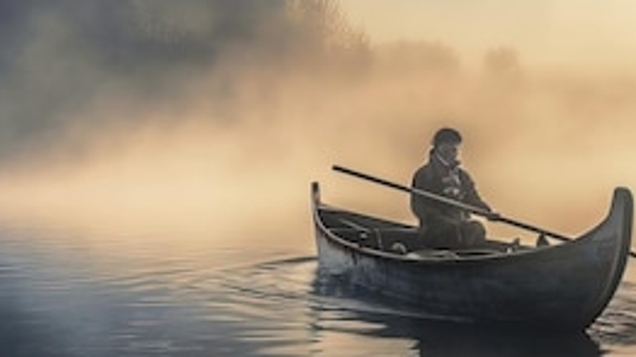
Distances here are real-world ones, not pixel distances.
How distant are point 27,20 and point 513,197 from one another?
2695 centimetres

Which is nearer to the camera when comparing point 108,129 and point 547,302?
point 547,302

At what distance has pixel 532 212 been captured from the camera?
1589 inches

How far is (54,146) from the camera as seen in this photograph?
7643cm

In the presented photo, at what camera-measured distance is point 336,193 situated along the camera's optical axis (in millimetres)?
63629

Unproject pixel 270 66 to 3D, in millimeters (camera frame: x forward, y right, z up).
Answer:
(80009, -2639, 6319)

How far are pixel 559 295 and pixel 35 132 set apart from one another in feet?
210

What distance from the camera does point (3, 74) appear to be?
7012 centimetres

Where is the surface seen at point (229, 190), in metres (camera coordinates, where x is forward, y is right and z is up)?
(64.15, -3.96, -0.55)

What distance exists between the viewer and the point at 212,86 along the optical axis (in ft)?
258

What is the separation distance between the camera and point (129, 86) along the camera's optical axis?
7453cm

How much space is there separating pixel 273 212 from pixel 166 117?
3799 centimetres

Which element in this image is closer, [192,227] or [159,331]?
[159,331]

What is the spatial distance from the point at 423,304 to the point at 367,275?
1652 millimetres

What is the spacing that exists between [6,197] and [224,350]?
43.8 meters

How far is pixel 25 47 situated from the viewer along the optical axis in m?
69.2

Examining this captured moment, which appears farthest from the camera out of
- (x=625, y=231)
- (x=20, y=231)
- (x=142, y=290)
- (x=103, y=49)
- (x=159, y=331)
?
(x=103, y=49)

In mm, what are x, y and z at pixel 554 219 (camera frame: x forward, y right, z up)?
(36505, 6212, -1089)

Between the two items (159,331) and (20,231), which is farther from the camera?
(20,231)

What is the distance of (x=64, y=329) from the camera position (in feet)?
51.9

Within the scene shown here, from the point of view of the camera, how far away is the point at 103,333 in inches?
601

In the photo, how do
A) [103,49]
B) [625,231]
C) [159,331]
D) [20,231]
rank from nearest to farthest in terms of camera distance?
1. [625,231]
2. [159,331]
3. [20,231]
4. [103,49]

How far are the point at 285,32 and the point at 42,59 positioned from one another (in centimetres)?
1404
